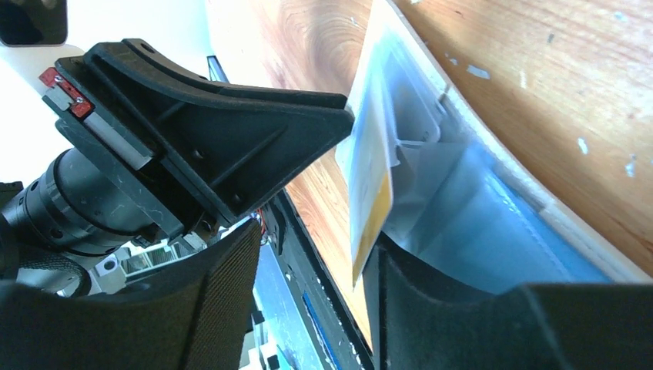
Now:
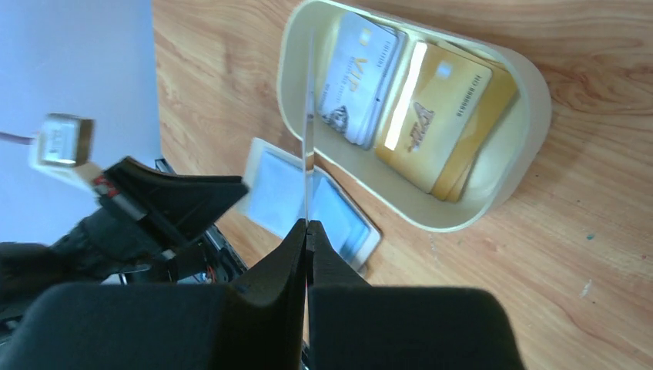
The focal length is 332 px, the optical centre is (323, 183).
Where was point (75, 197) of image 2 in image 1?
hidden
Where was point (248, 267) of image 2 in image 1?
[305, 223]
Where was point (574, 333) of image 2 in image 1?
out of view
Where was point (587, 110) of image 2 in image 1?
out of view
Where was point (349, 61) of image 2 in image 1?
out of view
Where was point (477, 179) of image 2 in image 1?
out of view
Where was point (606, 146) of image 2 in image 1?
out of view
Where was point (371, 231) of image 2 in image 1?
out of view
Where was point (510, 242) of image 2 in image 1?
out of view
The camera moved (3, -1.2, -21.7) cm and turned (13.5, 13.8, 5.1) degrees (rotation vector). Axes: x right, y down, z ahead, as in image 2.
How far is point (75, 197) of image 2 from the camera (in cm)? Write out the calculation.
In image 1: hidden, so can't triangulate
Estimated depth: about 72.0 cm
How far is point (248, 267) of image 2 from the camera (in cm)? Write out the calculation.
In image 1: (305, 223)
Lens distortion: small
Without the rotation = (305, 223) rotated by (-13.5, -13.8, -5.1) degrees = (226, 316)
Parallax in y = 316 - 267 = 49 px
Pixels from centre = 316 - 183 = 133 px
Depth = (focal length * move down - pixels from centre * move ahead) / parallax = (332 * (-1.2) - 133 * (-21.7)) / 49 = (-398.4 - (-2886.1)) / 49 = 2487.7 / 49 = 50.8 cm
